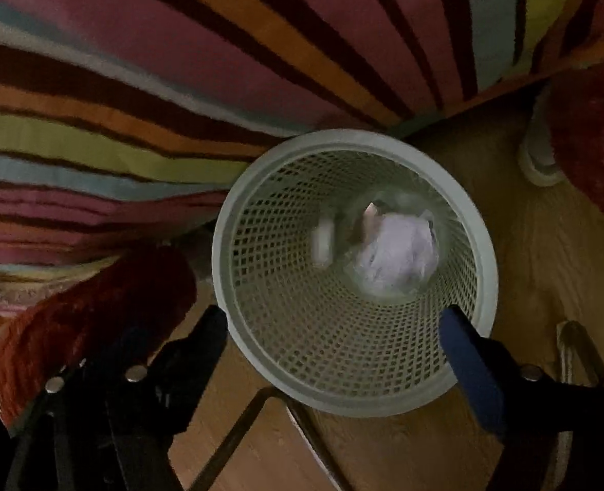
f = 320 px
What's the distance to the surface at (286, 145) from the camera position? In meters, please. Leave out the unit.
0.242
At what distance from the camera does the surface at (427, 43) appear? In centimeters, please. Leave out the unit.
14.2
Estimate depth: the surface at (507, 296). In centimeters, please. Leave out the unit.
39.0
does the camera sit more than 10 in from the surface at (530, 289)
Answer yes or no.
yes
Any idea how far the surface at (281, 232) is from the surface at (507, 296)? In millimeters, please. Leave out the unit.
339
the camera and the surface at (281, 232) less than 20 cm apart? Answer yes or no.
no
